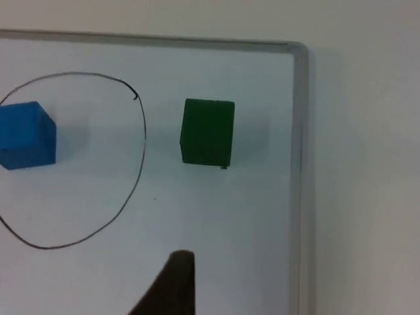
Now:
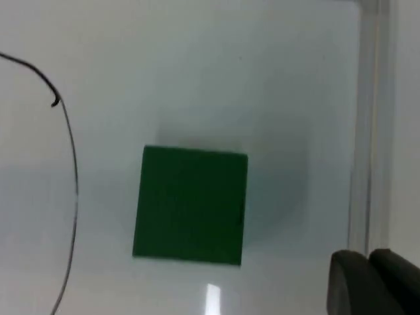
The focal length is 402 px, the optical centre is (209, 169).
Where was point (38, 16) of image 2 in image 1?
[127, 59]
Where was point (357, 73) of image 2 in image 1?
[292, 81]
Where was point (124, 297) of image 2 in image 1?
[169, 188]
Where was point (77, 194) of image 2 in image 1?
[145, 139]
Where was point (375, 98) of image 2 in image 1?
[302, 92]
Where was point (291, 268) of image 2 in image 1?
[260, 172]
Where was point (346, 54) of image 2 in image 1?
[285, 73]
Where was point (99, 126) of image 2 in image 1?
[157, 107]
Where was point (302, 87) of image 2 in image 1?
[263, 88]
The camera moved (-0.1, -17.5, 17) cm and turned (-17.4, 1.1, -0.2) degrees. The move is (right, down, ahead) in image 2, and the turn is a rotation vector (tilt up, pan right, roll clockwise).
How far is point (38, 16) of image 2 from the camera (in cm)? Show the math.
In image 1: (127, 59)
Lens distortion: small
With the camera's turn undone = (127, 59) rotated by (17.4, -1.1, 0.2) degrees = (107, -90)
Disparity in y = -90 - 16 = -106 px
Pixels from centre = -90 - 169 = -259 px
Depth = (focal length * move down - pixels from centre * move ahead) / disparity = (402 * (-17.5) - (-259) * 17) / (-106) = (-7035 - (-4403)) / (-106) = -2632 / (-106) = 24.8 cm
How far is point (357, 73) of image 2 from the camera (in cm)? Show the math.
In image 1: (292, 81)
Lens distortion: small
With the camera's turn undone = (292, 81) rotated by (17.4, -1.1, 0.2) degrees = (294, -60)
Disparity in y = -60 - 73 = -133 px
Pixels from centre = -60 - 169 = -229 px
Depth = (focal length * move down - pixels from centre * move ahead) / disparity = (402 * (-17.5) - (-229) * 17) / (-133) = (-7035 - (-3893)) / (-133) = -3142 / (-133) = 23.6 cm
